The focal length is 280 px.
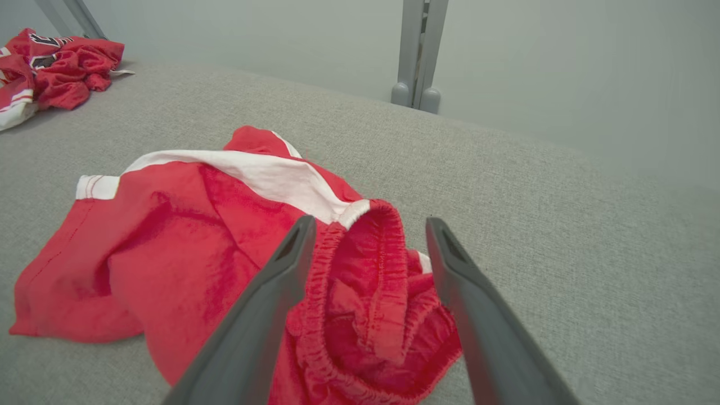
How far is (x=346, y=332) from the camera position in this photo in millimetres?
137

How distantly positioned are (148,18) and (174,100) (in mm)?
632

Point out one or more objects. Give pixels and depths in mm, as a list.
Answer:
- red white-banded shorts [197, 225]: 197 mm

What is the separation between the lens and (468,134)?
1.041 feet

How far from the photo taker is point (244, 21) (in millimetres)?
638

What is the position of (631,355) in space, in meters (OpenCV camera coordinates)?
(0.178, 0.101, 0.172)

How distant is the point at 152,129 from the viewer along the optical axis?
312 mm

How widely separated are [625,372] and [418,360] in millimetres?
135

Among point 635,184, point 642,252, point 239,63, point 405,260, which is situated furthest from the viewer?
point 239,63

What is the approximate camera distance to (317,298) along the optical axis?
13.7 centimetres

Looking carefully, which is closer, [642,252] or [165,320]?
[165,320]

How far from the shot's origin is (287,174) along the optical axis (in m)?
0.195

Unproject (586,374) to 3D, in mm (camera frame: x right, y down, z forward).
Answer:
(141, 109, 166)

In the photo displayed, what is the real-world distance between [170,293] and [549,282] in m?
0.255

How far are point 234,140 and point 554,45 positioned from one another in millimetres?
530

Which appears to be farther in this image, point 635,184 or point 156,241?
point 635,184

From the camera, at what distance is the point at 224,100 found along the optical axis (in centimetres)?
35.1

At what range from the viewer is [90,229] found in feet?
0.715
